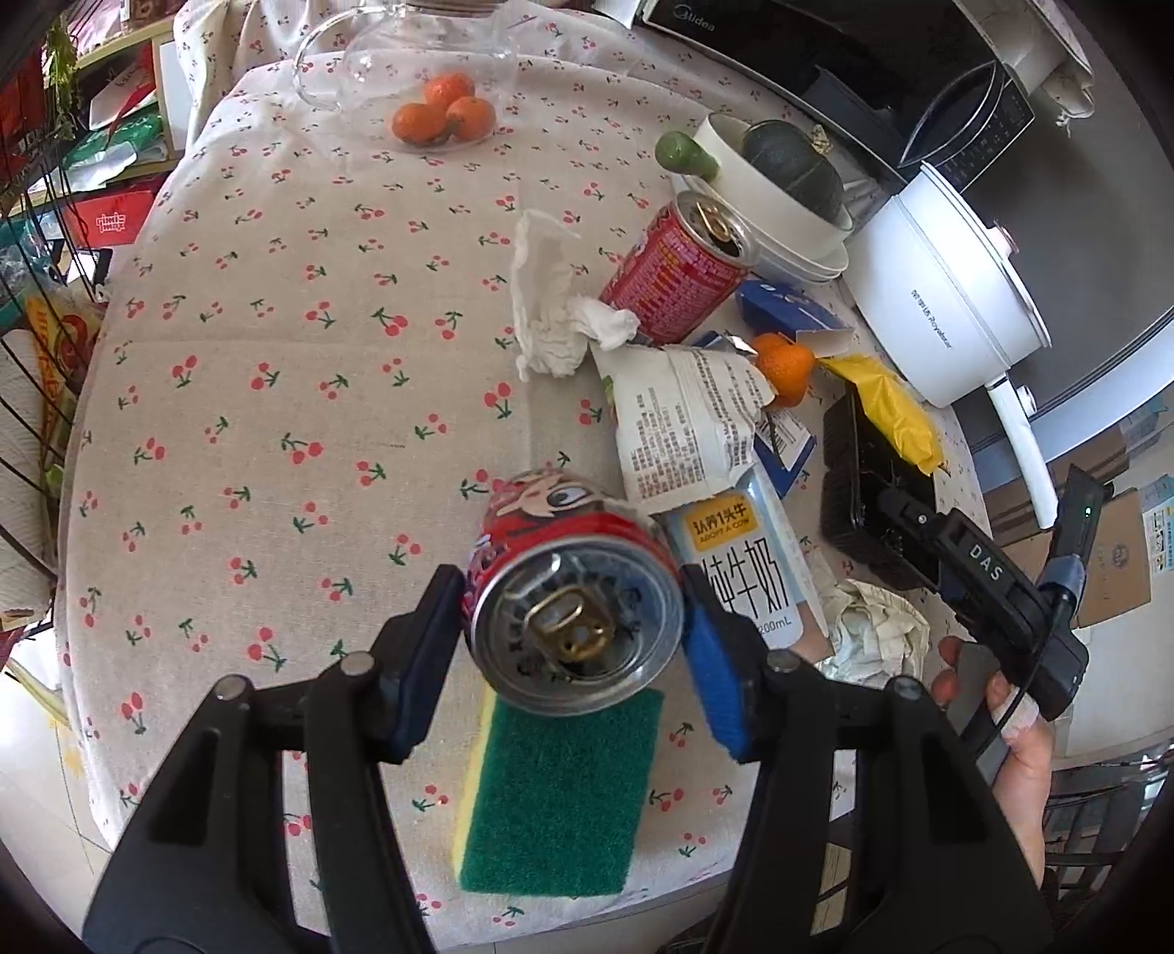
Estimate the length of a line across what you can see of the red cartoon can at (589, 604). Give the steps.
True size ≈ 5.1 cm
Edges: (469, 566), (681, 634)
Size in the image = √((681 − 469)² + (634 − 566)²) = 223 px
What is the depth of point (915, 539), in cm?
19.8
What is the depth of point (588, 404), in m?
0.219
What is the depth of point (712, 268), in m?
0.174
